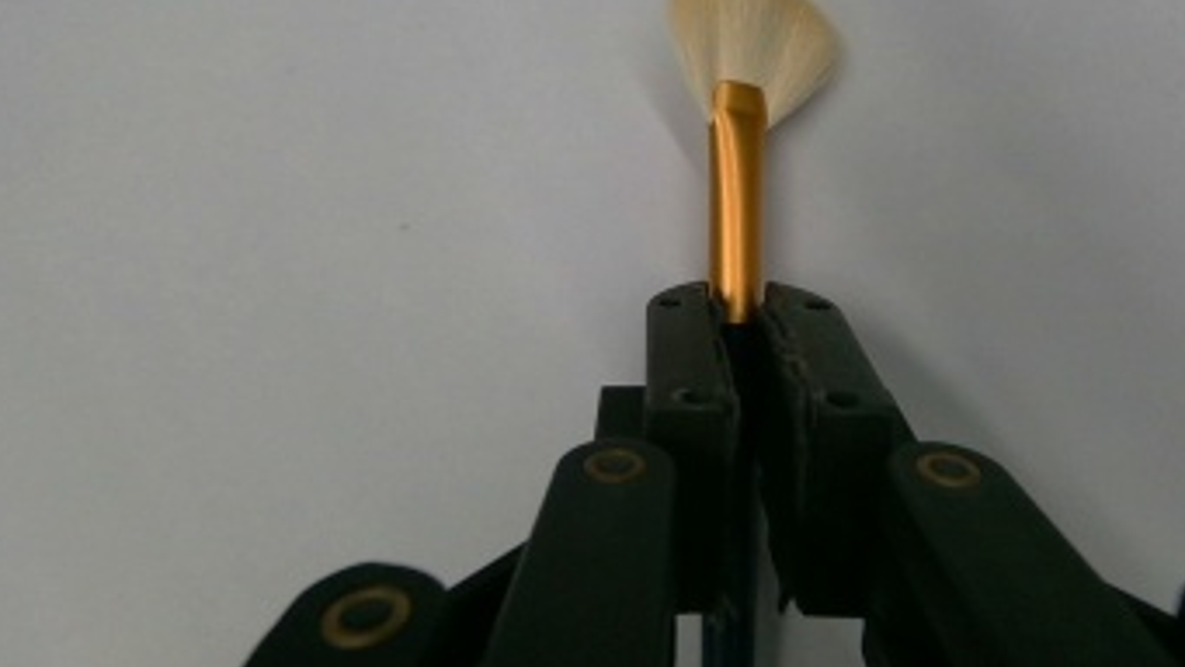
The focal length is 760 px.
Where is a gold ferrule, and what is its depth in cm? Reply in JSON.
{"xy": [738, 105], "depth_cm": 9.6}
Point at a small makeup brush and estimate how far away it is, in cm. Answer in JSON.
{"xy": [748, 29], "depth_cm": 9.9}
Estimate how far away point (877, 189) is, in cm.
11.4
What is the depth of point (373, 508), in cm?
11.5
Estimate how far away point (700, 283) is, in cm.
10.2
